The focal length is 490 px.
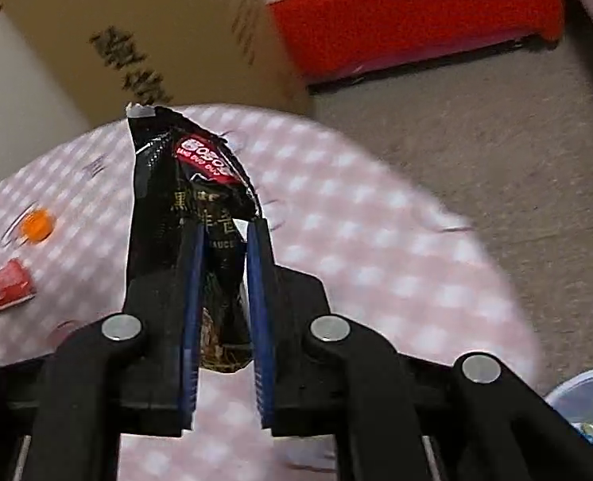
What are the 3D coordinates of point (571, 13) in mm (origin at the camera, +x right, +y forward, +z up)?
(883, 1226, 624)

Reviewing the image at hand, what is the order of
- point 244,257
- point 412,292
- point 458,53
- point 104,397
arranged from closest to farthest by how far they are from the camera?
point 104,397, point 244,257, point 412,292, point 458,53

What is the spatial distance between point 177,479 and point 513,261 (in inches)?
34.97

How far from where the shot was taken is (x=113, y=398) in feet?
0.24

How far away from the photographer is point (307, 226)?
0.30 meters

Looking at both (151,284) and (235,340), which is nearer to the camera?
(151,284)

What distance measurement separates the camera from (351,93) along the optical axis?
55.25 inches

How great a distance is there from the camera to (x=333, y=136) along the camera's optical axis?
332 mm

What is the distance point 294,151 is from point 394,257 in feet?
0.38

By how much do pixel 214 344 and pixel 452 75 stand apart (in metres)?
1.34

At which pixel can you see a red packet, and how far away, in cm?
(9, 286), 34.0 cm

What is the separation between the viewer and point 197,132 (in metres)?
0.13

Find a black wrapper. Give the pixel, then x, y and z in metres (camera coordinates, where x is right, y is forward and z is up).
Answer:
(180, 194), at (-0.029, 0.121, 0.011)

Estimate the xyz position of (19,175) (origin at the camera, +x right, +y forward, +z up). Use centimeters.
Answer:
(-28.9, 45.5, 5.6)

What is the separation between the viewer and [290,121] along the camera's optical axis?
1.168 feet

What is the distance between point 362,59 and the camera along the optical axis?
1.29 meters

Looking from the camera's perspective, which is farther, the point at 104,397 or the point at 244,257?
the point at 244,257

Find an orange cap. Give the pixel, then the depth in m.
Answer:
(38, 226), 0.380 m

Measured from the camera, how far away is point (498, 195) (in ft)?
3.46

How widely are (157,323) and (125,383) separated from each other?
1.5 centimetres
